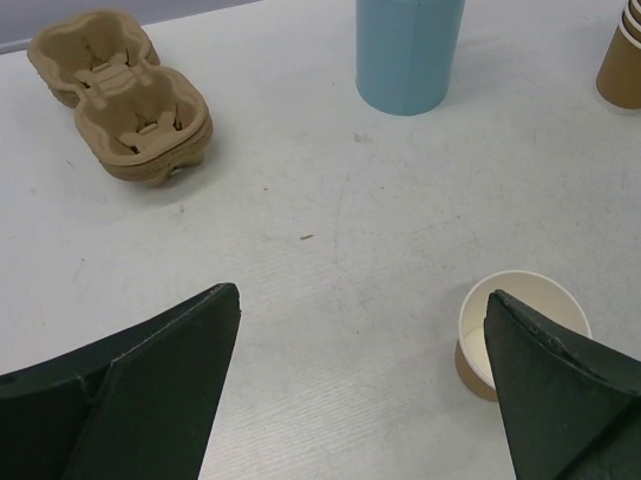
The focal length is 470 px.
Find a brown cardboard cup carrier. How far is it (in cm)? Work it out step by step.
Position in the image: (143, 118)
Endpoints: (77, 127), (163, 67)
Span in pixels = √((163 - 77)² + (127 - 67)²) = 105 px
Physical span ≈ 9.3 cm
Depth = focal length · physical span / span in pixels = 470 · 9.3 / 105 = 41.6 cm
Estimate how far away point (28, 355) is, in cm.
37.4
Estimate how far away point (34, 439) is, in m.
0.062
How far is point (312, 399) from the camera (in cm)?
36.5
